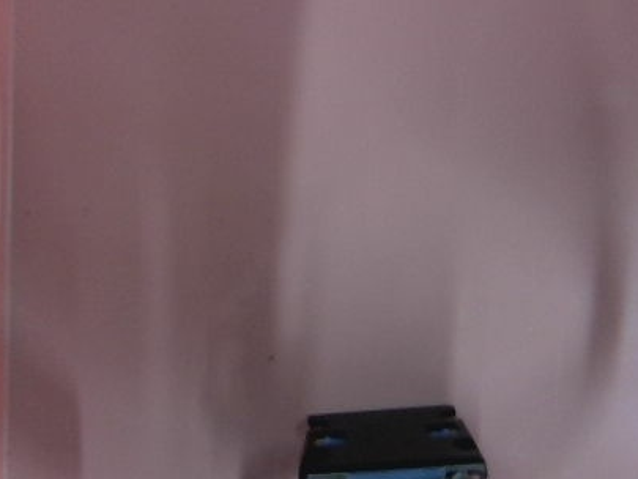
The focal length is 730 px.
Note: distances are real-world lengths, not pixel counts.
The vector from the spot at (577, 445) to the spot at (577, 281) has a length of 3.7cm.
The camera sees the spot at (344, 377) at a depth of 16.0cm.
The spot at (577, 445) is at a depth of 16.5cm.
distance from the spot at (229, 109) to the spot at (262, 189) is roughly 1.8cm
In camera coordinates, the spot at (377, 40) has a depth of 15.1cm.
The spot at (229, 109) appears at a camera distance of 15.1cm.
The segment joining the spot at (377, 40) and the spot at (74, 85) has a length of 6.3cm.
